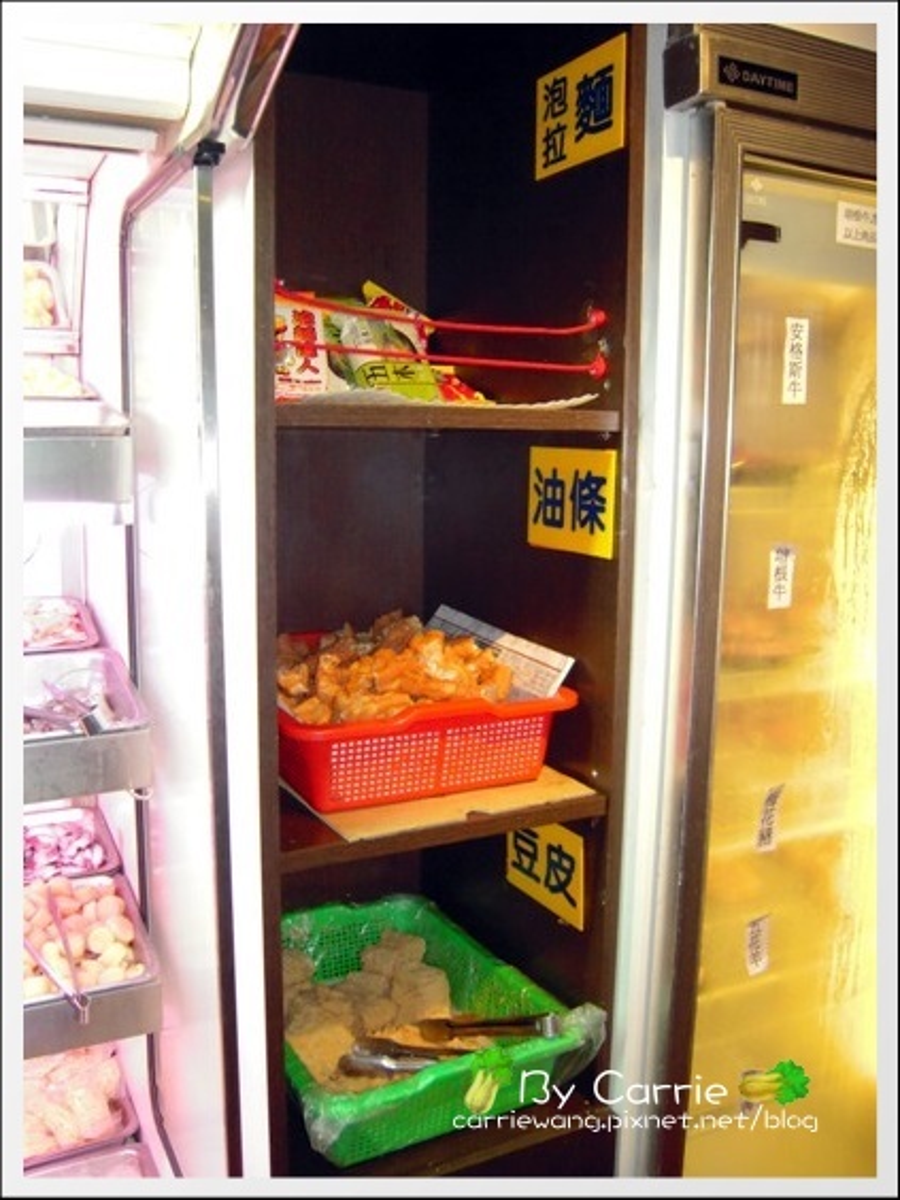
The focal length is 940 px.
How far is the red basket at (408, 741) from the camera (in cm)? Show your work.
Opposite edges: (278, 727), (576, 706)
Physical size ≈ 36.6 cm
Size in the image = √((576 - 278)² + (727 - 706)²) = 299 px
Depth = focal length · physical size / size in the image = 940 · 36.6 / 299 = 115.1 cm
